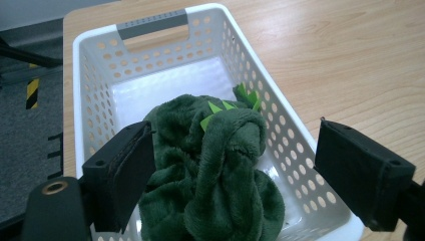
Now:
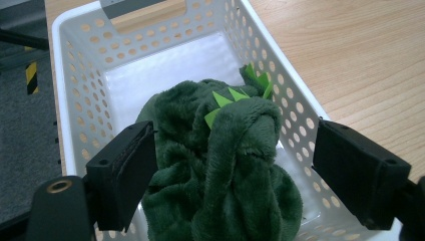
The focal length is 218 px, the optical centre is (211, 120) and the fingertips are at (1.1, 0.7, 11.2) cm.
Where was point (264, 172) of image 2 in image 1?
[248, 167]
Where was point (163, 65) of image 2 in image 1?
[165, 83]
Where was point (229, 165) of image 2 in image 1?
[219, 160]
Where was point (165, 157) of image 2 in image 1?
[163, 159]
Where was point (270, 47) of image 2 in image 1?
[258, 69]
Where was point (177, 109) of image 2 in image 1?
[177, 117]
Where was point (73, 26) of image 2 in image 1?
[91, 44]
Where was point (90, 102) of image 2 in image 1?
[99, 109]
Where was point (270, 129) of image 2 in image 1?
[255, 132]
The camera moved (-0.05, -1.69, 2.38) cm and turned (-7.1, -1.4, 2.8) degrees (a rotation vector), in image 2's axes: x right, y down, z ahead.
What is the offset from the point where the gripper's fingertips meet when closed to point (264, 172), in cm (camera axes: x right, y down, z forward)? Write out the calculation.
In image 1: (248, 167)
Lens distortion: small
Corrected for the turn = (248, 167) rotated by (7.1, 1.4, -2.8) degrees = (254, 138)
Disparity in y = 138 - 172 = -34 px
Pixels from centre = 138 - 120 = 18 px
Depth = (focal length * move down - pixels from centre * move ahead) / disparity = (218 * (-1.69) - 18 * 2.38) / (-34) = (-368.42 - 42.84) / (-34) = -411.26 / (-34) = 12.1 cm
Right of the camera = (x - centre x) * depth / focal length = (264 - 211) * 12.1 / 218 = 2.9 cm
Down from the camera = (y - centre y) * depth / focal length = (172 - 120) * 12.1 / 218 = 2.9 cm
From the fingertips = (right, down, depth) - fingertips = (2.9, 2.9, 12.1) - (1.1, 0.7, 11.2) = (1.8, 2.2, 0.9) cm
Would the fingertips close on that exact spot? no
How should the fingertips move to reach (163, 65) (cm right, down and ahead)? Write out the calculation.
In image 1: (165, 83)
Lens distortion: small
Corrected for the turn = (165, 83) rotated by (7.1, 1.4, -2.8) degrees = (167, 57)
Disparity in y = 57 - 65 = -8 px, too small to triangulate
Depth: about 25.7 cm
Right of the camera = (x - centre x) * depth / focal length = (163 - 211) * 25.7 / 218 = -5.7 cm
Down from the camera = (y - centre y) * depth / focal length = (65 - 120) * 25.7 / 218 = -6.5 cm
From the fingertips = (right, down, depth) - fingertips = (-5.7, -6.5, 25.7) - (1.1, 0.7, 11.2) = (-6.8, -7.2, 14.5) cm
Would the fingertips close on that exact spot? no
